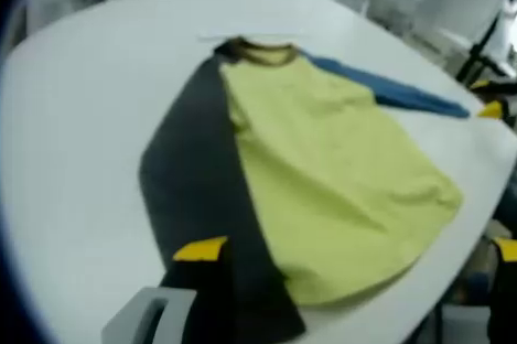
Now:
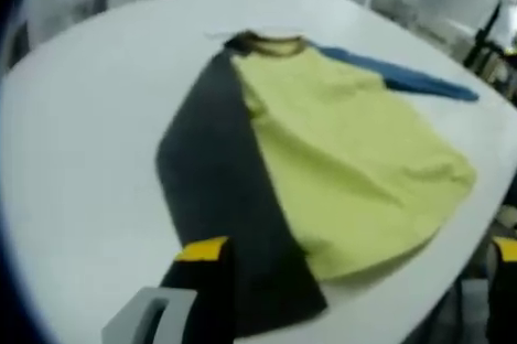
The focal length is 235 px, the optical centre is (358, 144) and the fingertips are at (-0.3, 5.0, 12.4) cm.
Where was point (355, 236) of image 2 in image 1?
[336, 263]
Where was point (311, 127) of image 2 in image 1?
[296, 145]
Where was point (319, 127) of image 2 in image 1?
[304, 145]
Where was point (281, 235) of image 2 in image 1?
[262, 259]
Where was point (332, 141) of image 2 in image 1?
[317, 161]
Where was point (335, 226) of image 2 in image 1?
[317, 252]
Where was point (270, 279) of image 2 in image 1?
[251, 301]
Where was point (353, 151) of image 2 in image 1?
[338, 172]
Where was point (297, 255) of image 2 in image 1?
[277, 280]
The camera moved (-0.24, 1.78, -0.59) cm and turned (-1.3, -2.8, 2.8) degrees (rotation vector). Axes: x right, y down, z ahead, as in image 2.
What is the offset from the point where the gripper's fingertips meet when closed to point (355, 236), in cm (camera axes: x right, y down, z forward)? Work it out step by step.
Match in image 1: (336, 263)
Lens distortion: too large to triangulate
Depth by eye ≈ 18.2 cm
Right of the camera ≈ -0.3 cm
Down from the camera ≈ 7.6 cm
From the fingertips = (right, down, depth) − fingertips = (-0.3, 7.6, 18.2) − (-0.3, 5.0, 12.4) = (0.0, 2.6, 5.8) cm
Between the fingers? no
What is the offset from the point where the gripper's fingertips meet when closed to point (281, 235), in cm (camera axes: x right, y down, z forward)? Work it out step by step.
Match in image 1: (262, 259)
Lens distortion: too large to triangulate
Depth by eye ≈ 16.4 cm
Right of the camera ≈ -5.9 cm
Down from the camera ≈ 7.0 cm
From the fingertips = (right, down, depth) − fingertips = (-5.9, 7.0, 16.4) − (-0.3, 5.0, 12.4) = (-5.6, 2.0, 4.0) cm
Between the fingers? no
